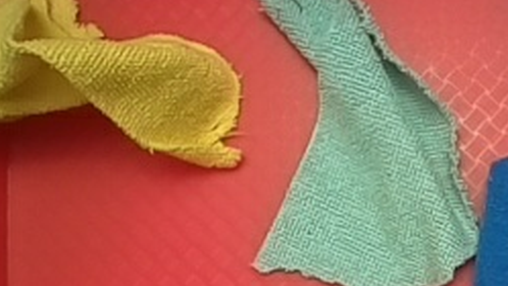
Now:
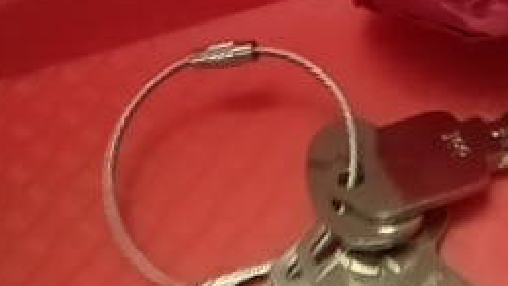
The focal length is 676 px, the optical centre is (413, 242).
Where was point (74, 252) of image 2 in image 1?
out of view
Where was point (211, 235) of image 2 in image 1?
out of view
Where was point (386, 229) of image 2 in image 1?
out of view
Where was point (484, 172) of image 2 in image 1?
out of view
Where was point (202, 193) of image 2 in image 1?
out of view
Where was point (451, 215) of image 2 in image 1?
out of view
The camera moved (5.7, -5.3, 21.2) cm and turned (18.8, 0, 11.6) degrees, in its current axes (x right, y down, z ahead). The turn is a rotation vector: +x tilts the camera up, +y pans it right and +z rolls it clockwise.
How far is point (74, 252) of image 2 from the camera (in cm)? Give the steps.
Match in image 1: out of view, so can't triangulate
Depth: about 13.3 cm
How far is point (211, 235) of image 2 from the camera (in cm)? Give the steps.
Match in image 1: out of view, so can't triangulate
Depth: about 13.1 cm
